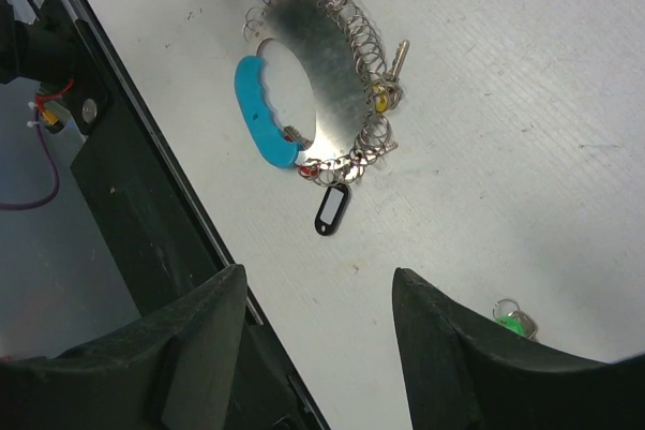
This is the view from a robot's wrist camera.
**Question:** Let me know the depth of the black tag at 330,207. Roughly is fine. Say it as you would aloud.
**Answer:** thirty-six centimetres

